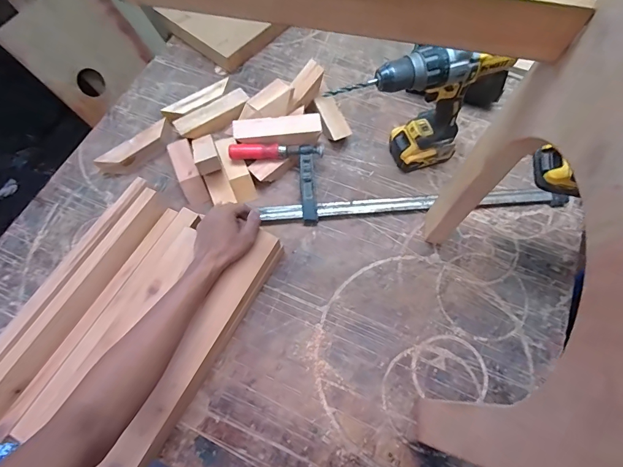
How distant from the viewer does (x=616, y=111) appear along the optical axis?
242mm

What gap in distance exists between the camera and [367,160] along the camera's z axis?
72.4 centimetres

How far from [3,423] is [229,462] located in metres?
0.314

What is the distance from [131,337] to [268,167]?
37.3cm

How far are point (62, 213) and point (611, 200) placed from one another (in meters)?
0.798

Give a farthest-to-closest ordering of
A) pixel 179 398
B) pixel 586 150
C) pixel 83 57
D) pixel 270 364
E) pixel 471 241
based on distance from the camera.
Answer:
pixel 83 57
pixel 471 241
pixel 270 364
pixel 179 398
pixel 586 150

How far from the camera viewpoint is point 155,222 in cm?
62.0

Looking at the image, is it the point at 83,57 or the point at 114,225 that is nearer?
the point at 114,225

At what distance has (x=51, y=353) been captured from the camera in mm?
534

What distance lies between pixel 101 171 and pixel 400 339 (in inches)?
25.22

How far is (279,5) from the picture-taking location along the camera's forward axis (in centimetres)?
34.2

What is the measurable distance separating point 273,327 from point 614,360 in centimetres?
45.8

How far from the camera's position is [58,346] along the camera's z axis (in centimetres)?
53.8

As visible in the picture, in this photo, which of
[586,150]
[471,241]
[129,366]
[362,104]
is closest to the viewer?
[586,150]

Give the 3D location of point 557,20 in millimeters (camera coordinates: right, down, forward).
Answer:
(203, -175, 297)

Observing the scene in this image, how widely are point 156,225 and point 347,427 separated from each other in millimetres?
449

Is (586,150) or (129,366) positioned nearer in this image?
(586,150)

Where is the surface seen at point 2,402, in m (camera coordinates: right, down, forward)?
(-0.434, 0.238, 0.506)

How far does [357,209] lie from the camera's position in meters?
0.667

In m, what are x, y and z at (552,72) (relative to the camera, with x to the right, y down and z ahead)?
(0.218, -0.146, 0.327)

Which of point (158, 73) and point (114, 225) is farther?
point (158, 73)

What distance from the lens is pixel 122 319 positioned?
0.537 meters

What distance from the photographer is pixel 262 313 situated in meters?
0.603
